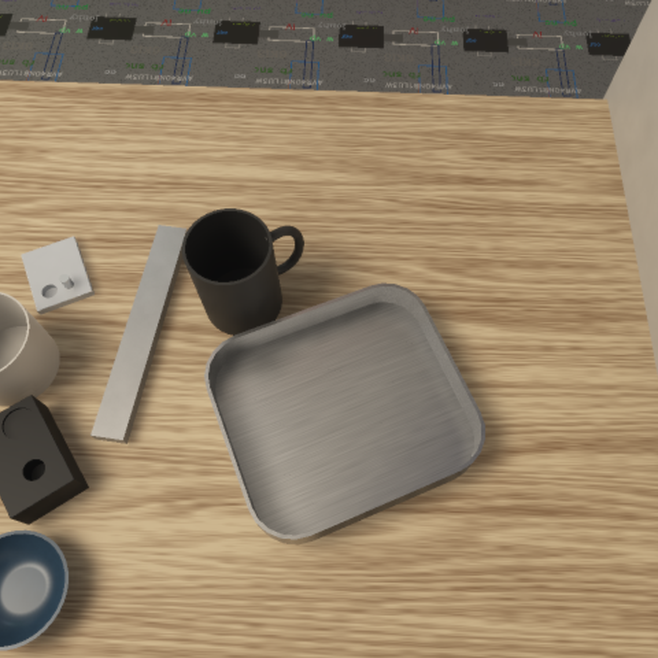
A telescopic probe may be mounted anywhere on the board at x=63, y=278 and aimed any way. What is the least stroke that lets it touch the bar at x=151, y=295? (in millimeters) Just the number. 51
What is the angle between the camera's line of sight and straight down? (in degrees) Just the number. 25
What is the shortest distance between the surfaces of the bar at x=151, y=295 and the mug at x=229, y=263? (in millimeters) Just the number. 38
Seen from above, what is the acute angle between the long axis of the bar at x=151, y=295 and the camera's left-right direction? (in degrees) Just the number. 81
